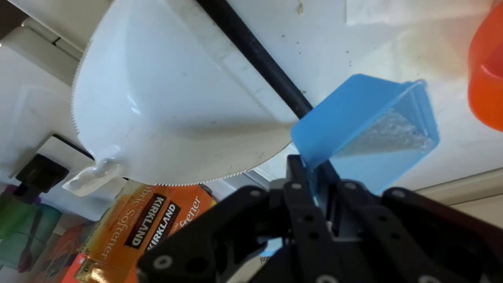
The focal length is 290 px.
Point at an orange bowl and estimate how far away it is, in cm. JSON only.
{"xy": [486, 47], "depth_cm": 18.8}
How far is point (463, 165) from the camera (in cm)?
32.4
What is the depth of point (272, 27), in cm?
24.6
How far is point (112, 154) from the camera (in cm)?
34.3
